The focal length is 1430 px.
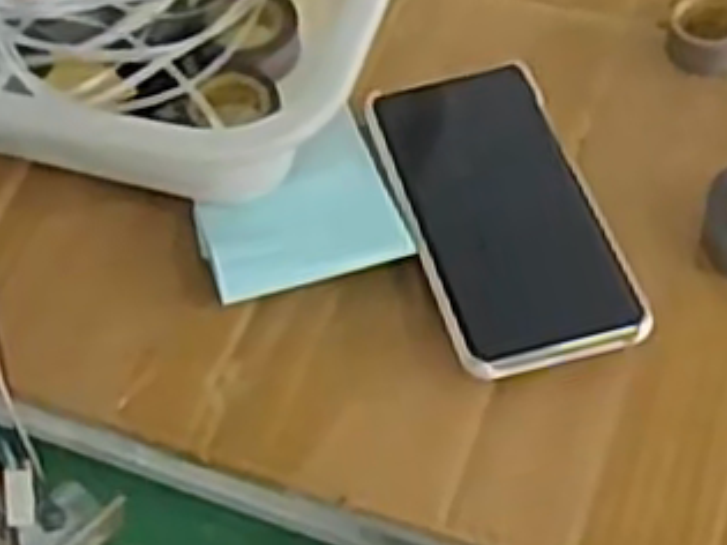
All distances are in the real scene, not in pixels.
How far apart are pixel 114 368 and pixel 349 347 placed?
0.098 meters

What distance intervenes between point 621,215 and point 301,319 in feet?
0.486

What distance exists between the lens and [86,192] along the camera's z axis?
63.5cm

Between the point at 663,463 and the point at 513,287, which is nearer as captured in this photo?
the point at 663,463

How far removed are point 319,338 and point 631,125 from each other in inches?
7.04

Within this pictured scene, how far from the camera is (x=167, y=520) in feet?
3.809

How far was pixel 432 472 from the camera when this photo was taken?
0.565m

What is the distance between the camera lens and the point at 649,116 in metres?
0.662

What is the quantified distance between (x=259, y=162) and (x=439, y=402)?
128 millimetres

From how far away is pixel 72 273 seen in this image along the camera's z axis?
24.59 inches

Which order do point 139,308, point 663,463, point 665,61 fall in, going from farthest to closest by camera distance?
1. point 665,61
2. point 139,308
3. point 663,463

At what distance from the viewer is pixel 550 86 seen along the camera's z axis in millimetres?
674

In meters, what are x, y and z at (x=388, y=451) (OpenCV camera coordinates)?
(0.010, 0.071, 0.570)

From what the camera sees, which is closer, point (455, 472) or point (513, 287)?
point (455, 472)

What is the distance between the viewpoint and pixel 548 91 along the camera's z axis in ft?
2.205

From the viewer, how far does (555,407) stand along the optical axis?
1.888ft

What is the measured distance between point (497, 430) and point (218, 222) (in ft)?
0.493

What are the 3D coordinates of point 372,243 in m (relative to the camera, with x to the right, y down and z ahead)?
(0.004, -0.012, 0.611)

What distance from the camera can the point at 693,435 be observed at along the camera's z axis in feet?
1.849

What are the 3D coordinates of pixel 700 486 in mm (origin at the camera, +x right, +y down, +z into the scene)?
(127, 81, 550)

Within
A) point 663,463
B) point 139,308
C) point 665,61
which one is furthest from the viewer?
point 665,61

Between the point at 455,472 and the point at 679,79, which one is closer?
the point at 455,472

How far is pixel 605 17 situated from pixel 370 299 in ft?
0.644
